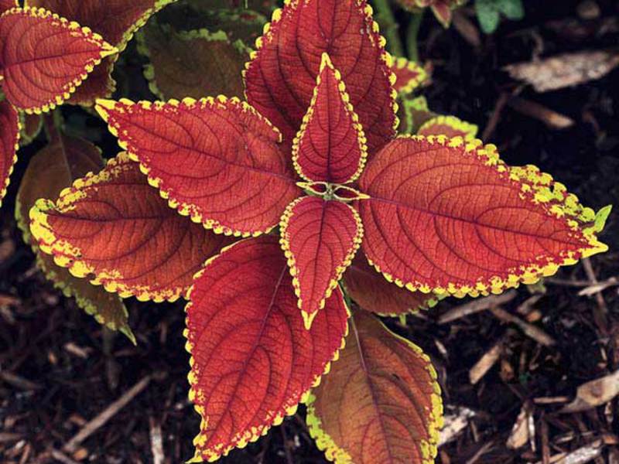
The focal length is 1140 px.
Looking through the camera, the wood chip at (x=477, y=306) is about 0.455m away.
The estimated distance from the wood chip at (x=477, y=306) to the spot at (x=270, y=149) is 0.145m.
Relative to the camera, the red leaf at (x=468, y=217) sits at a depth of 0.338m.
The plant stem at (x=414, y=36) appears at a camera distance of 0.482m.
